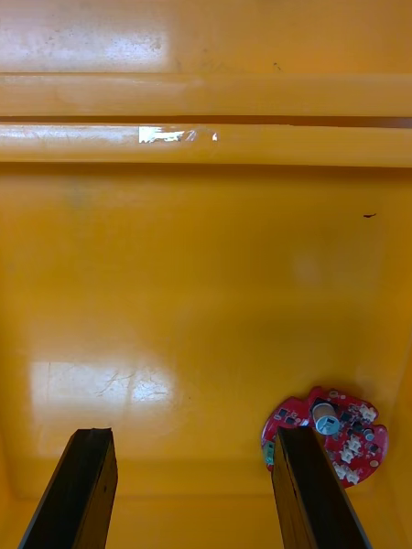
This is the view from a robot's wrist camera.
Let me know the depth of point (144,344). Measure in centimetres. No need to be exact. 25cm
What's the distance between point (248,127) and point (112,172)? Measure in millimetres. 97mm
